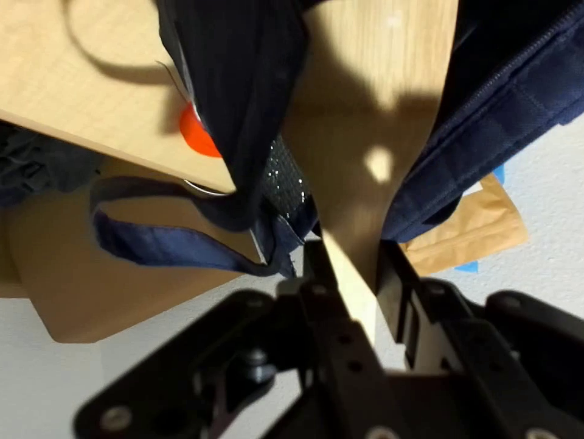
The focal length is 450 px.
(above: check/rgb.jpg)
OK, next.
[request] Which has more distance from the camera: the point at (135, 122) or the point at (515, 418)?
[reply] the point at (135, 122)
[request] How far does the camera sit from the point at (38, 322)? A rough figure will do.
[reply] 46 inches
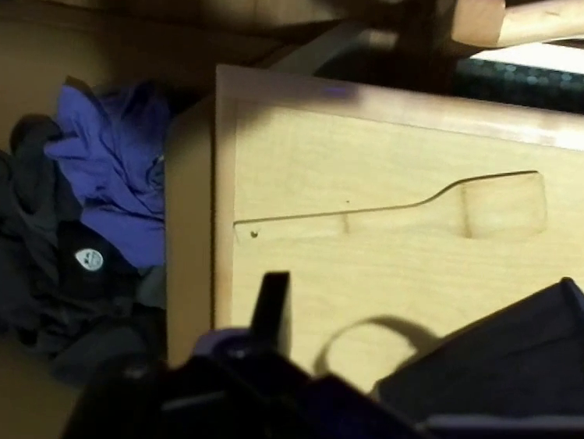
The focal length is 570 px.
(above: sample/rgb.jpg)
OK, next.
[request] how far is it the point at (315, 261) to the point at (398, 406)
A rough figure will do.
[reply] 7 inches
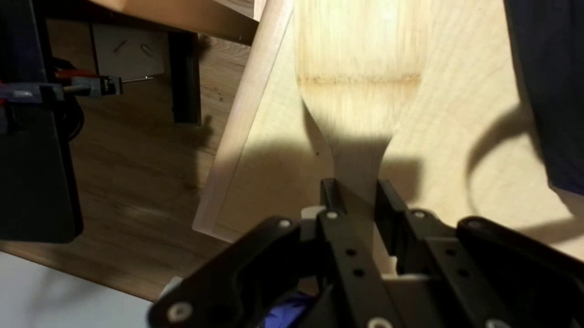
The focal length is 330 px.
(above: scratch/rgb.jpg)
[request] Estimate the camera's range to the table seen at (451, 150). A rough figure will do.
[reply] 13 inches
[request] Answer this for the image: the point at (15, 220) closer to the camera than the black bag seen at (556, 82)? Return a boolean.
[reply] false
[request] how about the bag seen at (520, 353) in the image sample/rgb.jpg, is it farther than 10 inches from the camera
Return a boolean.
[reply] true
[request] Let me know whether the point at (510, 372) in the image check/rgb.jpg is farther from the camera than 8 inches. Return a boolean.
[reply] false
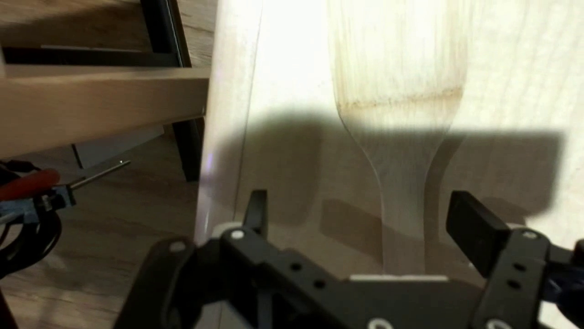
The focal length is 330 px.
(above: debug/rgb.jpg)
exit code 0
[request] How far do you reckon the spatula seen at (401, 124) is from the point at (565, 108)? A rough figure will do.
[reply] 3 inches
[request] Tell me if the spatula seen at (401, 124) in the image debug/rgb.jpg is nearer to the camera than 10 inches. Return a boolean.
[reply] true
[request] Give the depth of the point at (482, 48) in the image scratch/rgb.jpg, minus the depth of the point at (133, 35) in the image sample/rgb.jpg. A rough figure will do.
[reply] -31 inches
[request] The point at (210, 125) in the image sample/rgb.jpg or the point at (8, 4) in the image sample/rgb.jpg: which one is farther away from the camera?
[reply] the point at (8, 4) in the image sample/rgb.jpg
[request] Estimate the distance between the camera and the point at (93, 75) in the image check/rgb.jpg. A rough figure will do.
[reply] 17 inches
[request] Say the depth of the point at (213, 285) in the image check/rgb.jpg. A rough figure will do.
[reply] 38 inches
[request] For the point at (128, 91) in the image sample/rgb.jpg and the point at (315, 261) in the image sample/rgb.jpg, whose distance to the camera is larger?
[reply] the point at (128, 91) in the image sample/rgb.jpg
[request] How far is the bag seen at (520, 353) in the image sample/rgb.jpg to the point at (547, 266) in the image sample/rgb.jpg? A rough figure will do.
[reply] 4 inches
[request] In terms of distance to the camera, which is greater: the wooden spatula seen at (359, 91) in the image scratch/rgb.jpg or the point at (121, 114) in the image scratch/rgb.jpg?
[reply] the point at (121, 114) in the image scratch/rgb.jpg
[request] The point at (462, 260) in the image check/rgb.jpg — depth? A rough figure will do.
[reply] 25 inches
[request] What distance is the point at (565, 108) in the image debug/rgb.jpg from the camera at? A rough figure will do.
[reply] 6 inches
